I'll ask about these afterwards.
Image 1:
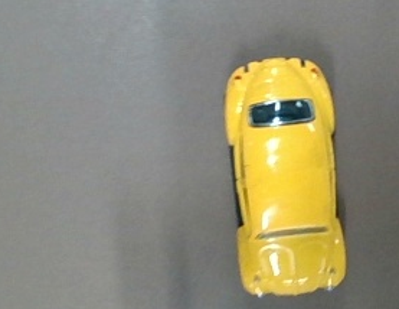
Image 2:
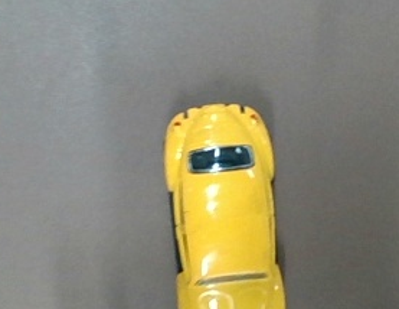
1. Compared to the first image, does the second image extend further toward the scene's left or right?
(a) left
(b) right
(b)
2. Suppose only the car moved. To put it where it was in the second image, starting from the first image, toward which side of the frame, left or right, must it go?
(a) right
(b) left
(b)
